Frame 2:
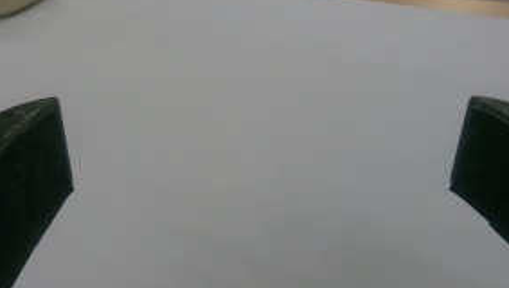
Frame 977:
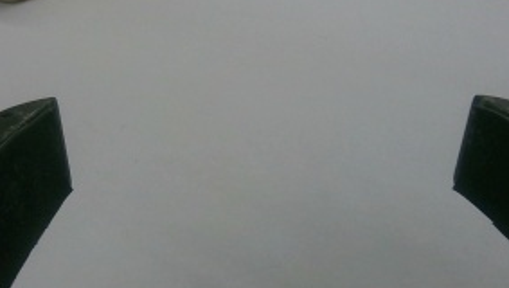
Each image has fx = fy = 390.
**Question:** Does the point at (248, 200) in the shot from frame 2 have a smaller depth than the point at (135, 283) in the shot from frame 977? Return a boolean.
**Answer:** false

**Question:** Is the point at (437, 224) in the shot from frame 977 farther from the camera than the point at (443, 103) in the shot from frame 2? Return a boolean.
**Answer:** false

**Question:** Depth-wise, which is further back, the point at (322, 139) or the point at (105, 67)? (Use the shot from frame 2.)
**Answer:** the point at (105, 67)

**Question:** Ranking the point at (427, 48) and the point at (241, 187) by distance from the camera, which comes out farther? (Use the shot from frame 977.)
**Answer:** the point at (427, 48)

